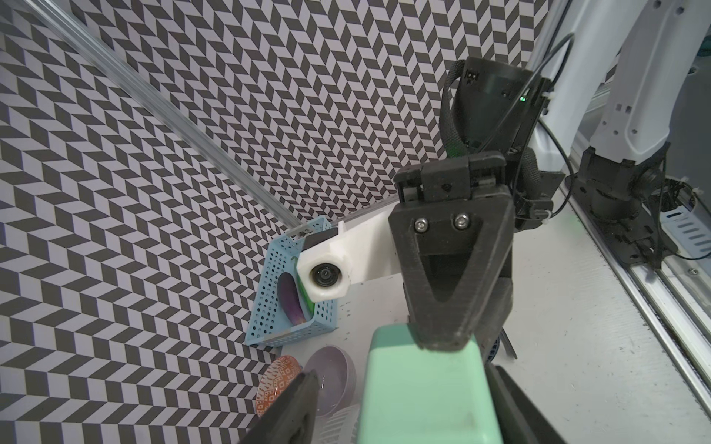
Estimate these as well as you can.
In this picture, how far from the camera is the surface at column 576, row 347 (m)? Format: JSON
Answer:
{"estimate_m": 0.357}
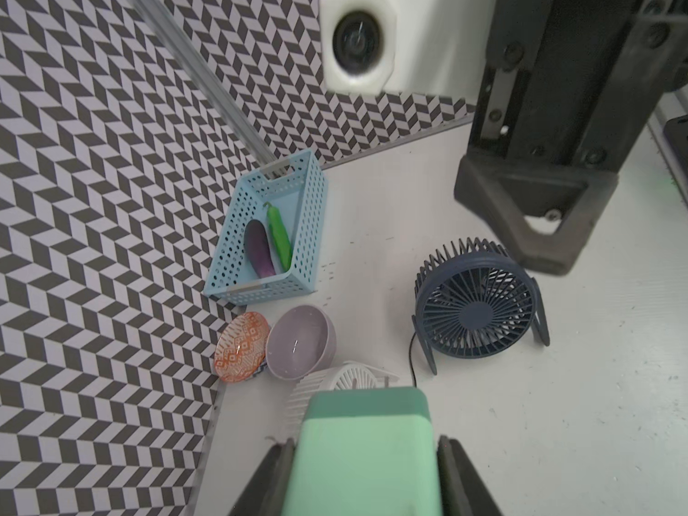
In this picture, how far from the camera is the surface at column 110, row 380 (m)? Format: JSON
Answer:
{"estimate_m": 0.418}
